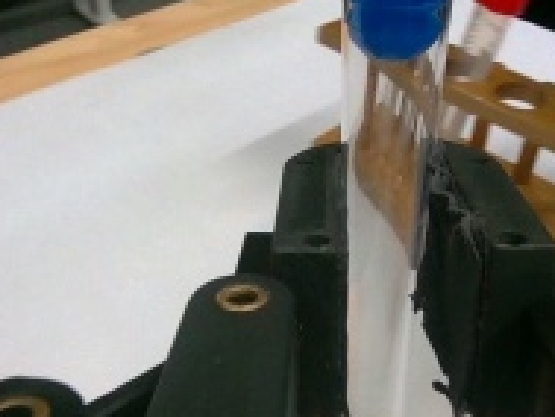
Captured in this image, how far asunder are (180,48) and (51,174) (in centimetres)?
16.0

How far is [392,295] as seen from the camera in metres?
0.092

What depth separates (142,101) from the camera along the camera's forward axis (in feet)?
1.386

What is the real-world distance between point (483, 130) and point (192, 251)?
6.53 inches

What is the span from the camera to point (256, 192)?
0.353m

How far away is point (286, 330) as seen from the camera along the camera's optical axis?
67 millimetres

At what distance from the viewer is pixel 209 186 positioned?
0.358 m

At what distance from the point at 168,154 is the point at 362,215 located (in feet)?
0.998

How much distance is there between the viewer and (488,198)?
0.083 meters

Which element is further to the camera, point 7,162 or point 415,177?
point 7,162

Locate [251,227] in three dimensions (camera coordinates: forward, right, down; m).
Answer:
(0.332, -0.013, 0.009)

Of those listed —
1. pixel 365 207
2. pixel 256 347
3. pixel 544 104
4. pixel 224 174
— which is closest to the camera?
pixel 256 347

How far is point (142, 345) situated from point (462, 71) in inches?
7.24

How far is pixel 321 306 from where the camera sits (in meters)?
0.078

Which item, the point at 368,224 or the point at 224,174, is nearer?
the point at 368,224

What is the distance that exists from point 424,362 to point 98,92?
281 millimetres

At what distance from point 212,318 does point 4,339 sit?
24.1 centimetres

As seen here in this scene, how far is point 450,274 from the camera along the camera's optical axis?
0.277 feet

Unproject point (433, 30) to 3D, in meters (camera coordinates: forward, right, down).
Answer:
(0.069, 0.017, -0.020)

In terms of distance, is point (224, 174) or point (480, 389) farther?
point (224, 174)

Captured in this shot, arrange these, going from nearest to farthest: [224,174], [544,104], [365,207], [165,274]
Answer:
[365,207]
[544,104]
[165,274]
[224,174]

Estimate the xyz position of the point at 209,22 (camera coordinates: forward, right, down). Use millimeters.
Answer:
(555, -58, -163)

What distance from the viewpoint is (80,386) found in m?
0.263
